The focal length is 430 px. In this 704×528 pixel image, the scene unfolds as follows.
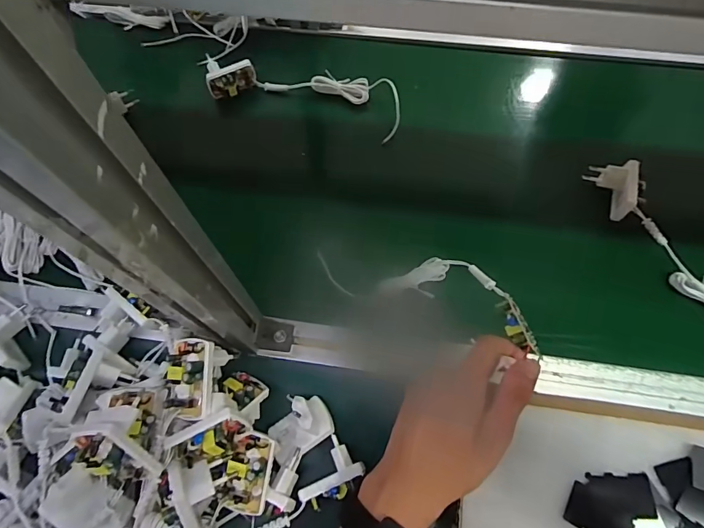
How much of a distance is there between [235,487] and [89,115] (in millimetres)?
307

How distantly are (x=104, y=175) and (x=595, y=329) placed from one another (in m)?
0.769

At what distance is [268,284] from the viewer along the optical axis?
65.4 centimetres

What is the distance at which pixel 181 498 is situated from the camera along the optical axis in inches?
11.92

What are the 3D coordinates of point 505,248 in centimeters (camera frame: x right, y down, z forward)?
(27.8, -3.0, 79.6)

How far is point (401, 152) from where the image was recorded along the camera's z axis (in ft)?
2.376

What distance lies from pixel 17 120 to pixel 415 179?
679 mm

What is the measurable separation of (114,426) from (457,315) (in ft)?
1.935

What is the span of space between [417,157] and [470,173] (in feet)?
0.345

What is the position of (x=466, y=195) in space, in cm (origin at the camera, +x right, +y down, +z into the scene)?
(20.5, -12.4, 77.8)

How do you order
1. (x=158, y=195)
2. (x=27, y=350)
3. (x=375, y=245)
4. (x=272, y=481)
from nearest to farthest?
(x=158, y=195) < (x=272, y=481) < (x=27, y=350) < (x=375, y=245)

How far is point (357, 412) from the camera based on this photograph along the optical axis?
1.420 ft

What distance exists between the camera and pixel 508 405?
0.317 meters

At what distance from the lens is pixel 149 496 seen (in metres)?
0.317

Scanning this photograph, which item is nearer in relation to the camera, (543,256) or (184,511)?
(184,511)

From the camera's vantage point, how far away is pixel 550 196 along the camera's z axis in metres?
0.762

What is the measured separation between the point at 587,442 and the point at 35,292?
57.7cm

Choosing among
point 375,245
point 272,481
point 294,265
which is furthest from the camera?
point 375,245

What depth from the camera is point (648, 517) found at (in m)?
0.378

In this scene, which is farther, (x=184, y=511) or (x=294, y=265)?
(x=294, y=265)

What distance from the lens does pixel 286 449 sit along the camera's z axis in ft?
1.255

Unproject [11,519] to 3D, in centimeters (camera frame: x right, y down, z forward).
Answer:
(-26.6, 19.9, 32.5)

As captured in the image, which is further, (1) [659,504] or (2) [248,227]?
(2) [248,227]
